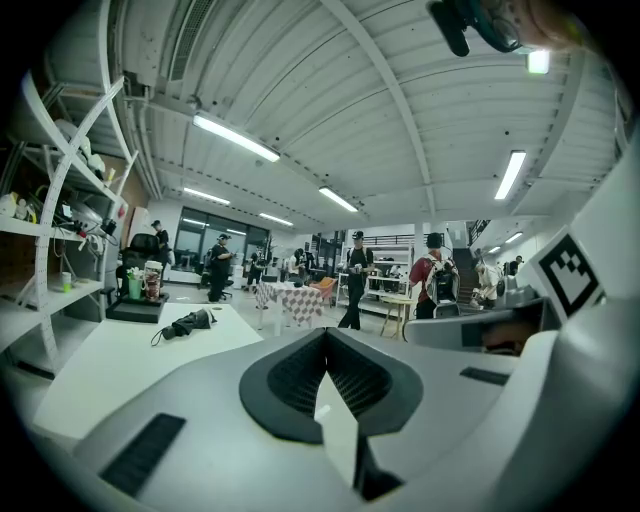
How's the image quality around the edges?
Dark corners, strong fisheye distortion
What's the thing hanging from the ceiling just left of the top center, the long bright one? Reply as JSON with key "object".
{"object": "fluorescent light fixture"}
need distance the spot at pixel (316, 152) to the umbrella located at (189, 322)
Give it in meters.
2.60 meters.
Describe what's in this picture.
A fisheye wrist-camera view over a gripper shows a busy white workshop with people standing around, tables, and shelving on the left.
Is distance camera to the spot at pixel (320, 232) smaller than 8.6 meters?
Yep.
